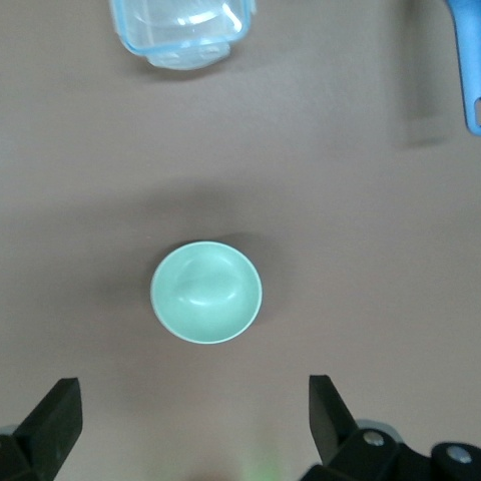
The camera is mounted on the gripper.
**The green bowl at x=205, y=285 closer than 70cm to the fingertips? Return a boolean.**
True

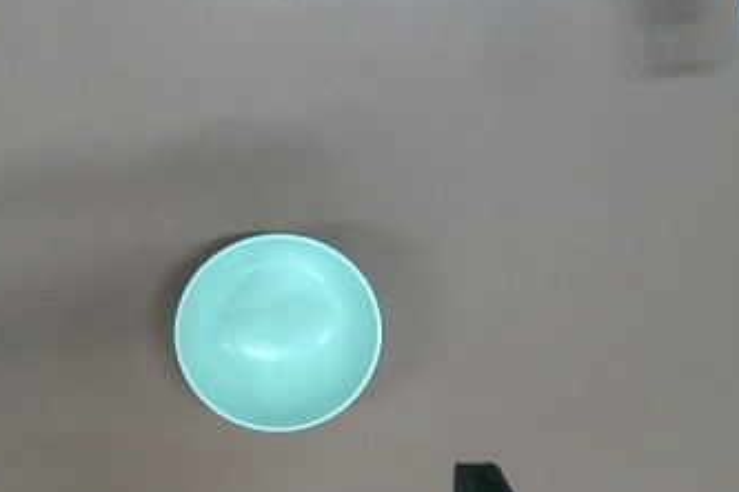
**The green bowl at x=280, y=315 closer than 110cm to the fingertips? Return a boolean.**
True

